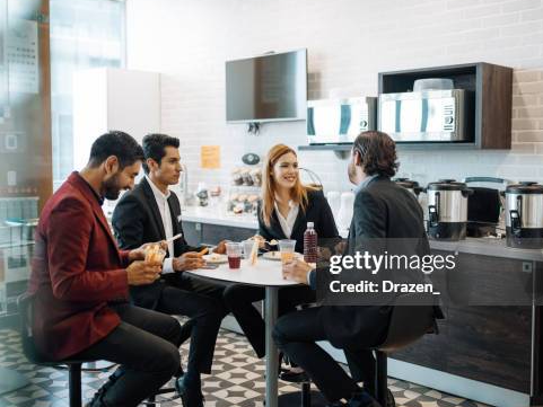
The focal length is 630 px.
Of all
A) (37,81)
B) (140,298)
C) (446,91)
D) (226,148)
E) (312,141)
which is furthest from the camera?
(226,148)

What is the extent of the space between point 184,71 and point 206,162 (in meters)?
0.96

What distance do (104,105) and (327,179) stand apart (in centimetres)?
234

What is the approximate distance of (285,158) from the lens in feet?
11.4

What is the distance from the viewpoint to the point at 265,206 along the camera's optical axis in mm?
3523

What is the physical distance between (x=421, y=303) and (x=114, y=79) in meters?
4.29

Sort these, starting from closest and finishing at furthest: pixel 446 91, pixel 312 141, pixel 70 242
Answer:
1. pixel 70 242
2. pixel 446 91
3. pixel 312 141

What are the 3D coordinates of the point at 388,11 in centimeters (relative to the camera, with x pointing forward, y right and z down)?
(453, 85, -139)

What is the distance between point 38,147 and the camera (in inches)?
62.0

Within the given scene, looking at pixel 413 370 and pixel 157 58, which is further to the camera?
pixel 157 58

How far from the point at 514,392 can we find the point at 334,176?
215 centimetres

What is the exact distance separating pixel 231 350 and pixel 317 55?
2391 millimetres

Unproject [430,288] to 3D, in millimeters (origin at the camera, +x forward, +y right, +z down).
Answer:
(2640, 664, 353)

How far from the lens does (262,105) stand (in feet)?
17.3

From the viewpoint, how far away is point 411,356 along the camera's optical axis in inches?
149

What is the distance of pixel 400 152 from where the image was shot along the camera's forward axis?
4.44 meters

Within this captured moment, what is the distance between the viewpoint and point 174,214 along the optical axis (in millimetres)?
3468

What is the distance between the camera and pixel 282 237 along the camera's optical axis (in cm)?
347

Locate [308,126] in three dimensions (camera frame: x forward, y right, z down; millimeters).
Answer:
(4729, 281, -580)

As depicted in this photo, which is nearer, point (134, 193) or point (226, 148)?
point (134, 193)

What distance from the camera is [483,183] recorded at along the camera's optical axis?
405cm

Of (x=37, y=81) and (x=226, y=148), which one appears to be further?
(x=226, y=148)

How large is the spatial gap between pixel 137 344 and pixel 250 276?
594 mm
